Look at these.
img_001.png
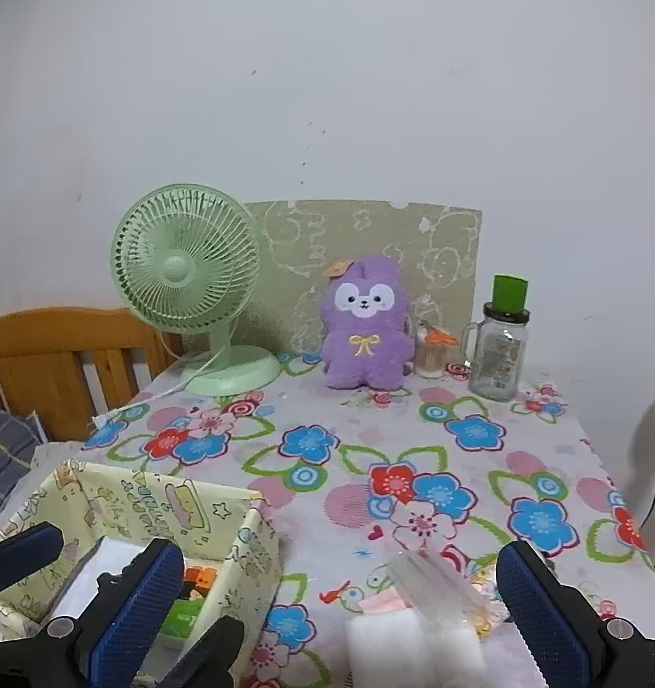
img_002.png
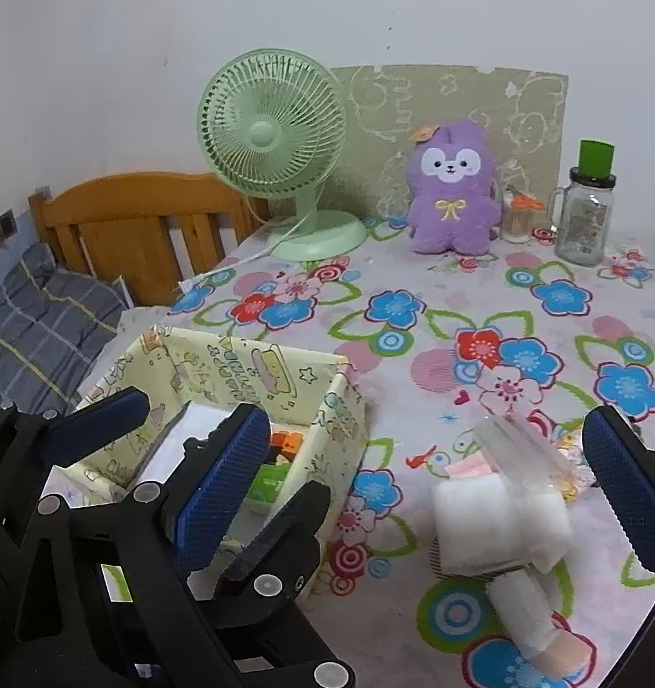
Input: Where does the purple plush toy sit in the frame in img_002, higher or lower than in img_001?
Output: higher
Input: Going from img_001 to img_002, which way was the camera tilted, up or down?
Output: down
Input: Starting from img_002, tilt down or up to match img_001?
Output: up
